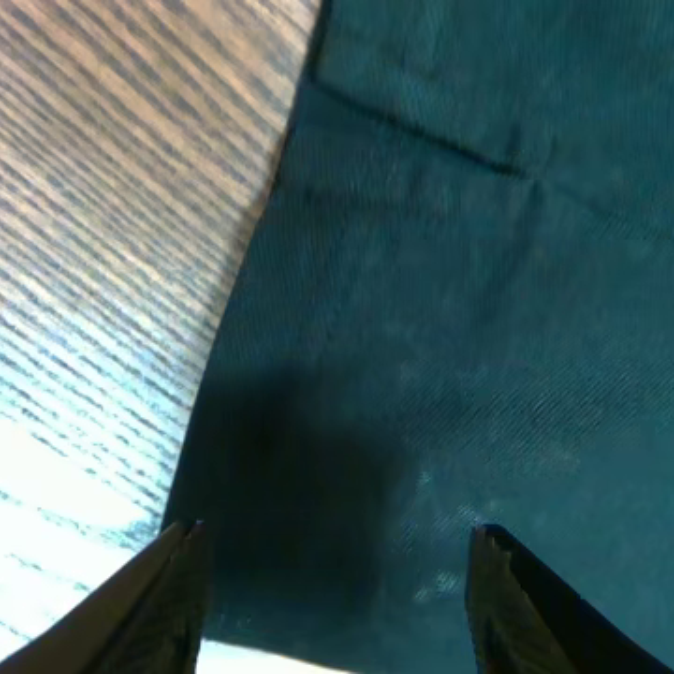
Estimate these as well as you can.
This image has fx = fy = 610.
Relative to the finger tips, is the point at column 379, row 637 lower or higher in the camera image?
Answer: Lower
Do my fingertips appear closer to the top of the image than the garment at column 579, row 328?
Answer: No
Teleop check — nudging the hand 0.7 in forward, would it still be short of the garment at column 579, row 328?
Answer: Yes
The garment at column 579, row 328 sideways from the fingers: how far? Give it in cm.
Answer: Right 5.1 cm
